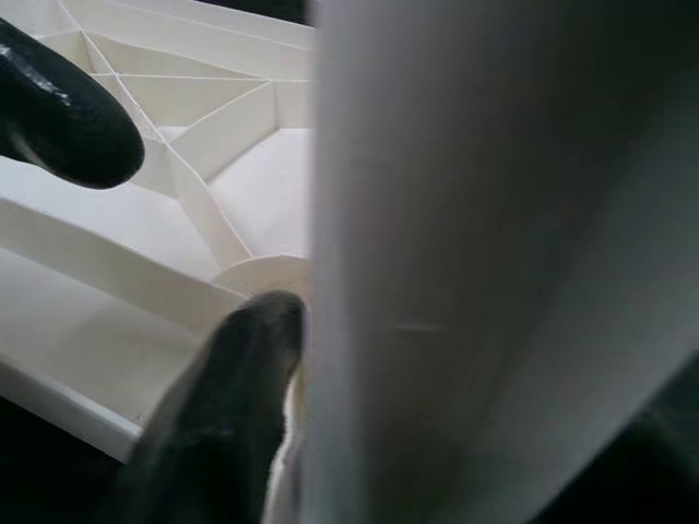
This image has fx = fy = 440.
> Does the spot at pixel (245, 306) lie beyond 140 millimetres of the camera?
No.
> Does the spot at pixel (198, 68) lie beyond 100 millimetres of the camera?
Yes.
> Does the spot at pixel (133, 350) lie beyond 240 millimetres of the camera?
No.
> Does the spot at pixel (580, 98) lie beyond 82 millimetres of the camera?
Yes.
